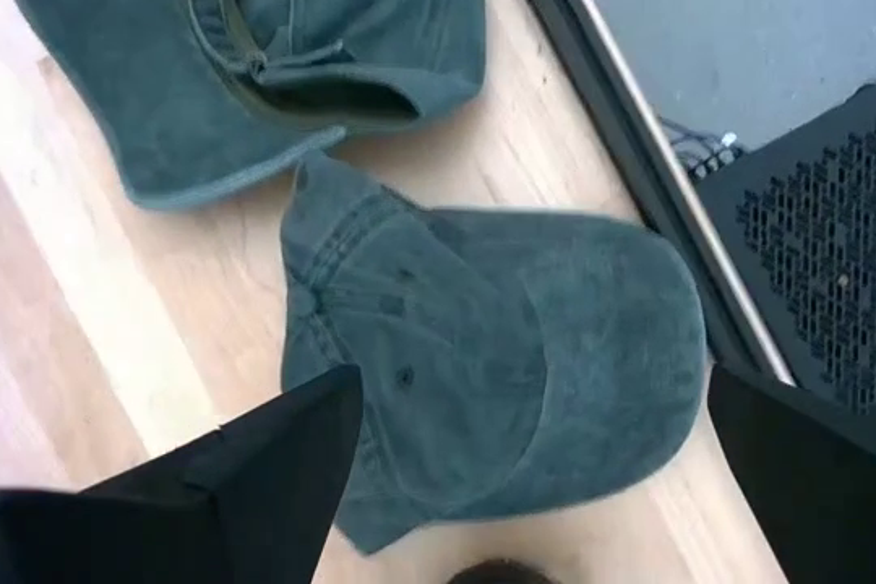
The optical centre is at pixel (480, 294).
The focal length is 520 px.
(1) Along the camera's axes (x forward, y left, z up), how many inches is the brim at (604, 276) from the gripper's fingertips in x, in y, and in z? Make each value positive if it lies on that axis's positive side of the fingertips.
Solution: (5.1, -1.8, 1.1)
(2) Locate the hat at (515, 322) in 3D relative to the camera. Output x, y, z in inches, where the axes are x forward, y left, z up.
Solution: (8.7, -0.5, -0.4)
